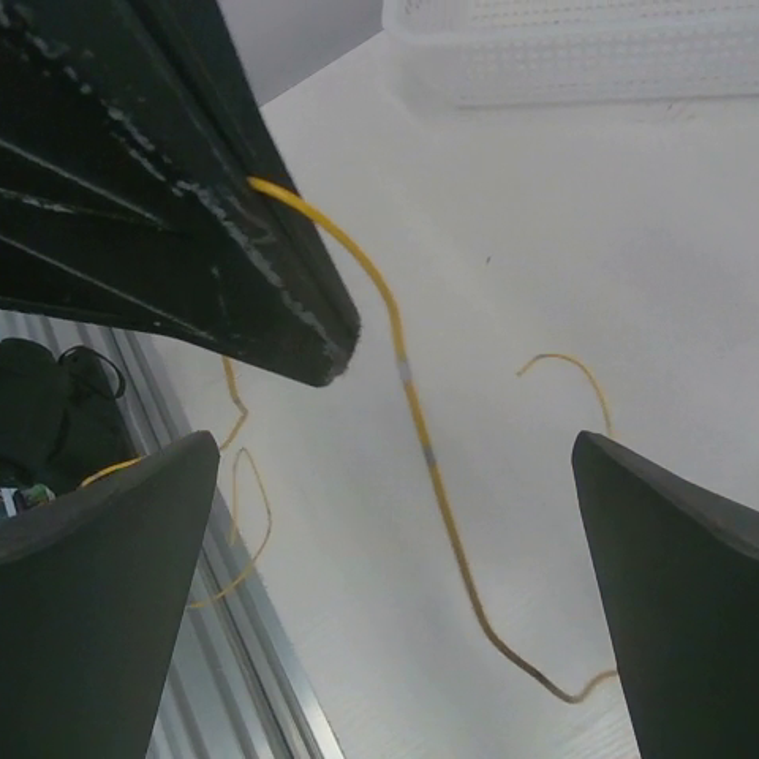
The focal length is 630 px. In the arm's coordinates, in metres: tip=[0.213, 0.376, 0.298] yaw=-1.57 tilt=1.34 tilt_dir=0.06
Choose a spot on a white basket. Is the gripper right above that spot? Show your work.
White basket: pixel (483, 51)
Spot straight below the gripper: (398, 451)
Offset right in the image ≈ 0.019 m
Offset up in the image ≈ 0.383 m
Image right, in the arm's axes = (cos(yaw), sin(yaw)) = (cos(-1.57), sin(-1.57)) = (0.001, -1.000)
Image up, in the arm's axes = (-sin(yaw), cos(yaw)) = (1.000, 0.001)
Move = offset right × image right + offset up × image up = 0.019 × (0.001, -1.000) + 0.383 × (1.000, 0.001) = (0.383, -0.019) m
New position = tip + move = (0.213, 0.376) + (0.383, -0.019) = (0.596, 0.357) m
Length of the move = √(0.383² + (-0.019)²) = 0.383 m
Lined up (within 0.02 m)? 0.383 ≥ 0.02, so no
